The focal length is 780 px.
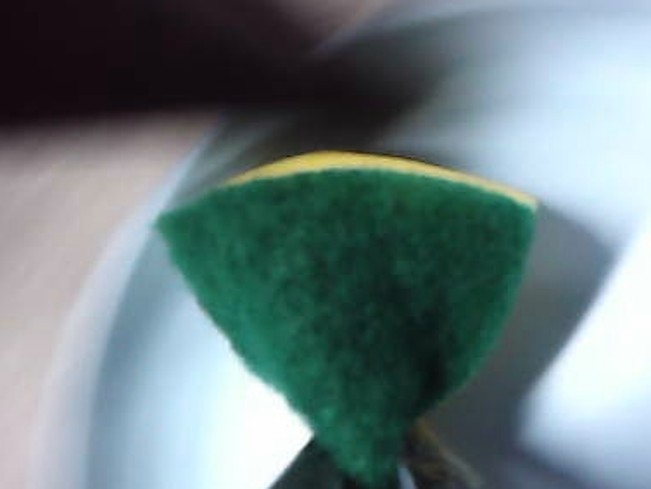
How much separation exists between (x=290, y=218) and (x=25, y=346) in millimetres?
211

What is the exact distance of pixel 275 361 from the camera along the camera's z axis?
0.390 ft

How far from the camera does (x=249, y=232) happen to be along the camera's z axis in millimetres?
130

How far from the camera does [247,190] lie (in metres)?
0.136

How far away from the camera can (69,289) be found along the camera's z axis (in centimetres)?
30.6

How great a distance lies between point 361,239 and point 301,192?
0.57 inches

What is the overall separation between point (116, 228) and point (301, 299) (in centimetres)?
20.5

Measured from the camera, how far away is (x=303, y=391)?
114 mm

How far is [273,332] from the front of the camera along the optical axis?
0.120 meters

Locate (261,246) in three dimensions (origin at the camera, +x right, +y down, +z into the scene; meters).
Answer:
(-0.010, 0.000, 0.128)

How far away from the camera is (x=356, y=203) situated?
0.424 ft

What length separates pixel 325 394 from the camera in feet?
0.368

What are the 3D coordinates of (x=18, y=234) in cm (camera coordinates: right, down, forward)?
(-12.6, -0.4, 33.0)

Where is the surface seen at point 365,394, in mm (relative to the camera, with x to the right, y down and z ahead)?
(6, 22, 111)

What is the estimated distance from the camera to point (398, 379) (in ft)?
0.372

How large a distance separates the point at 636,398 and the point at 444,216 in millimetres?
111
